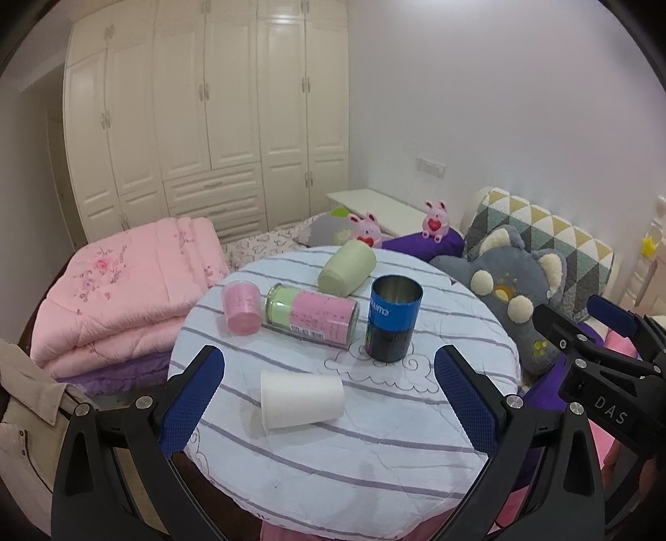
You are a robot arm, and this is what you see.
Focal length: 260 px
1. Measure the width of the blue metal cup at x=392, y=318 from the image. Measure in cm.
6.0 cm or so.
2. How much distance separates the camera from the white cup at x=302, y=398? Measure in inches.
The depth is 9.1 in.
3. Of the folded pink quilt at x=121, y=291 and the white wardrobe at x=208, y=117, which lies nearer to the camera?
It's the folded pink quilt.
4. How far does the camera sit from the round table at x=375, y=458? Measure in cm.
It's about 22.1 cm away.
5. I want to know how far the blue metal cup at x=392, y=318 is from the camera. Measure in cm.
Around 29.4 cm.
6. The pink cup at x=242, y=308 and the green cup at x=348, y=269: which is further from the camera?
It would be the green cup.
